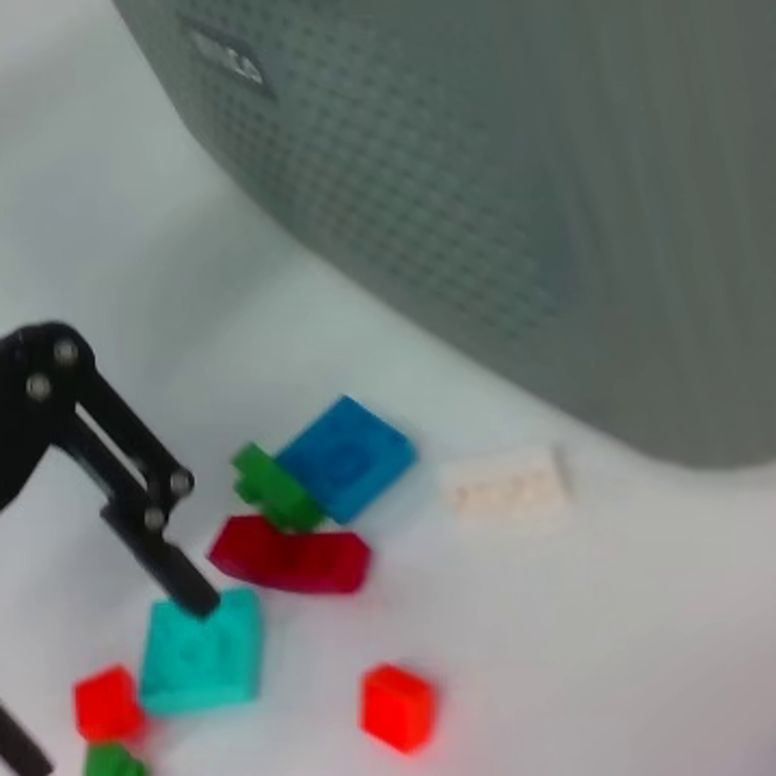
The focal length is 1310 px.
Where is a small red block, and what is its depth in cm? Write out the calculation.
Pixel: (396, 703)
Edge pixels: (364, 691), (434, 726)
Apparent size = sqrt((434 - 364)^2 + (726 - 691)^2) = 78 px
True size: about 1.8 cm
Depth = focal length * true size / apparent size = 1310 * 1.8 / 78 = 30.2 cm
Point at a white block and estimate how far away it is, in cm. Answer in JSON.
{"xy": [504, 487], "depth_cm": 35.7}
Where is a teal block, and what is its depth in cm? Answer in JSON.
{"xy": [202, 649], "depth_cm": 35.8}
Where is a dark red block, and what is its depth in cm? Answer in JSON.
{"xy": [290, 554], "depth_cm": 37.0}
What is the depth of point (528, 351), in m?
0.355
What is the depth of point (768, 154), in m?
0.264
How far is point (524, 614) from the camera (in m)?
0.337
